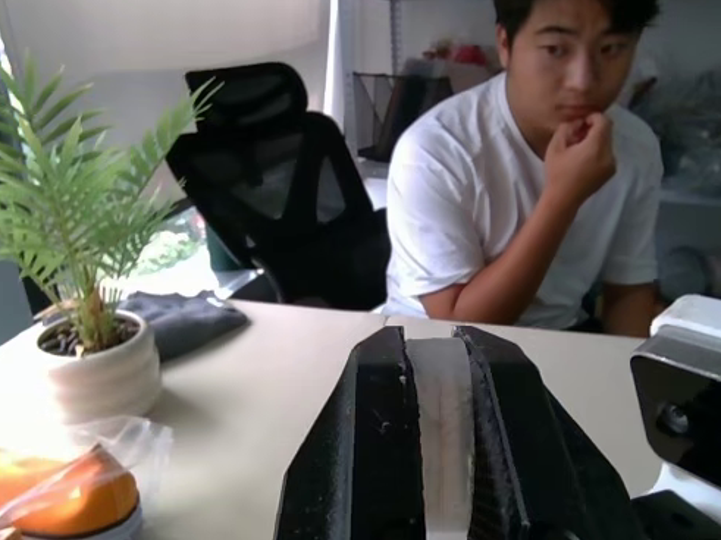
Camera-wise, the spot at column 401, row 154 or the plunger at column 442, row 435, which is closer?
plunger at column 442, row 435
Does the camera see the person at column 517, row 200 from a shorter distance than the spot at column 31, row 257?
No
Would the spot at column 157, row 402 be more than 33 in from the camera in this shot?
No
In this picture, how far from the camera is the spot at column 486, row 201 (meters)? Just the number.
0.86
